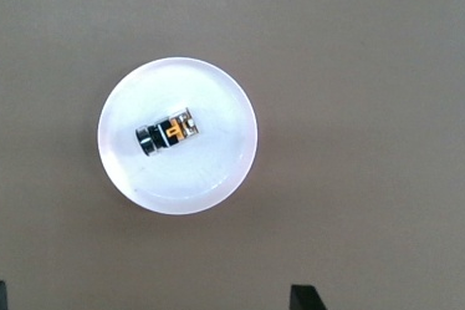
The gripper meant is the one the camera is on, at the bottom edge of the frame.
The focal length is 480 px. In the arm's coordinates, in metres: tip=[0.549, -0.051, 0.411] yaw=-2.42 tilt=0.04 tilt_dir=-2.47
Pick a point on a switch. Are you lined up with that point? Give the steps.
Switch: at (170, 133)
Spot straight below the gripper: (156, 134)
Gap right in the picture ≈ 0.016 m
Gap up in the picture ≈ 0.002 m
Picture right, in the arm's axes = (cos(yaw), sin(yaw)) = (cos(-2.42), sin(-2.42)) = (-0.751, -0.661)
Picture up, in the arm's axes = (-sin(yaw), cos(yaw)) = (0.661, -0.751)
Move = gap right · picture right + gap up · picture up = 0.016 · (-0.751, -0.661) + 0.002 · (0.661, -0.751) = (-0.011, -0.012) m
Target = tip + move = (0.549, -0.051) + (-0.011, -0.012) = (0.538, -0.063) m
Length of the move = √((-0.011)² + (-0.012)²) = 0.016 m
Lined up (within 0.02 m)? 0.016 < 0.02, so yes
